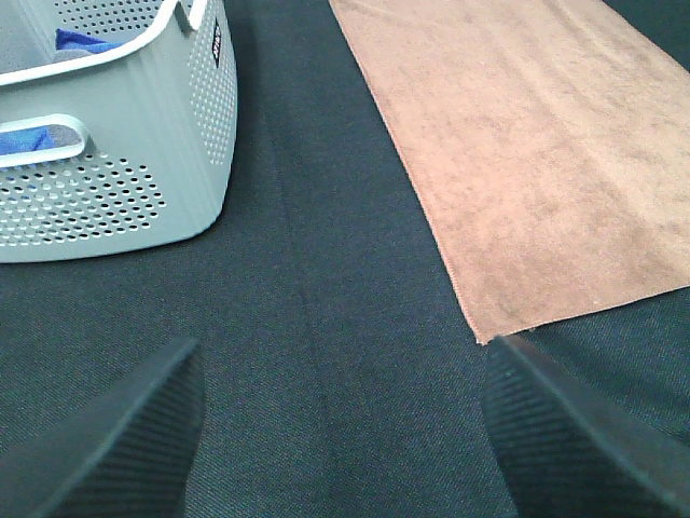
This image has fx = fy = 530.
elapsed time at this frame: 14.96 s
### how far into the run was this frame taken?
14.96 s

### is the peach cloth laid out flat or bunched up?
laid out flat

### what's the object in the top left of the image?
a light grey plastic basket

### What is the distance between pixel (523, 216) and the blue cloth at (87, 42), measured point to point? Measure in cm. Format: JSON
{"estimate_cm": 52.9}

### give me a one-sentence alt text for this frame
A peach cloth lies flat on a dark fabric surface near a pale grey basket with blue fabric inside.

